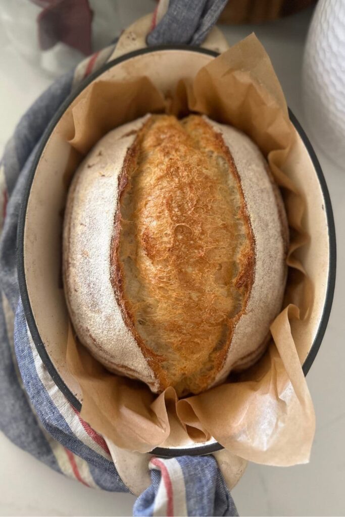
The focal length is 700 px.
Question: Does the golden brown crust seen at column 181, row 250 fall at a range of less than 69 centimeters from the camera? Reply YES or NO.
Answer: YES

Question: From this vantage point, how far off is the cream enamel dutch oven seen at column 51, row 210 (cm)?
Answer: Looks like 54.3 centimeters.

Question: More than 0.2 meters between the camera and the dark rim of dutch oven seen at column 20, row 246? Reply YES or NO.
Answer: YES

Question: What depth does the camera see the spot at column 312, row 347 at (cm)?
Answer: 49.5 centimeters or so.

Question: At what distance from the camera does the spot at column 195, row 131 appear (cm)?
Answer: Roughly 54.6 centimeters.

